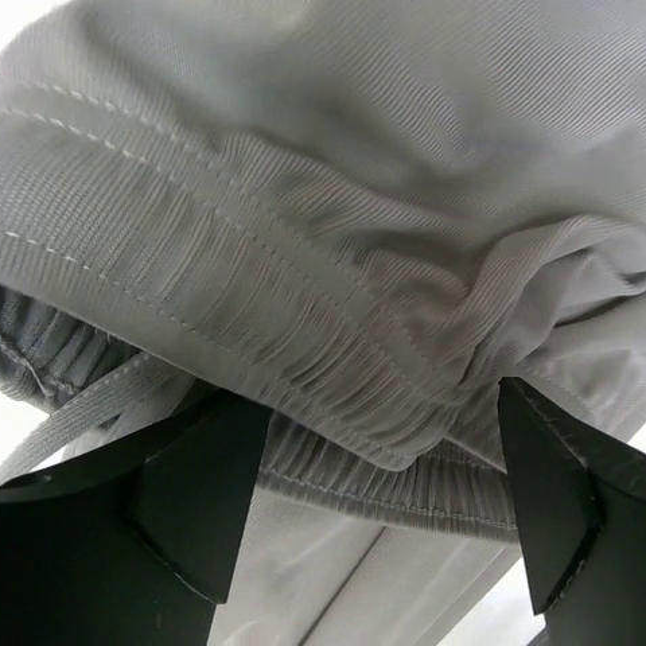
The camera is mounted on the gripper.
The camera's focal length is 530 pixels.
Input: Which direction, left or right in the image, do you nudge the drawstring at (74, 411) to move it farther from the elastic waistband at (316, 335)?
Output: Left.
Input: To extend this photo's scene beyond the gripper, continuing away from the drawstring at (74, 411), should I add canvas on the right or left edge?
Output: Right.
